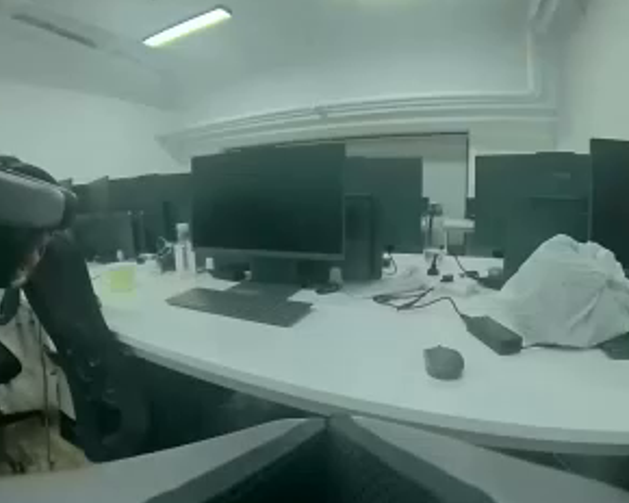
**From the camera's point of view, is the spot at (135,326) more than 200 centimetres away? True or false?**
false

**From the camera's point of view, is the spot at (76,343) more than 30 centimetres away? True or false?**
true

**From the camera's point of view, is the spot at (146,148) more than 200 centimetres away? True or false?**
true

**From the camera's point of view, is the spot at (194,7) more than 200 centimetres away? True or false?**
true

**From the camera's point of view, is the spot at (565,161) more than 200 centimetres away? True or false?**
false

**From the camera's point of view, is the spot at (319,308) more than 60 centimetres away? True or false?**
true

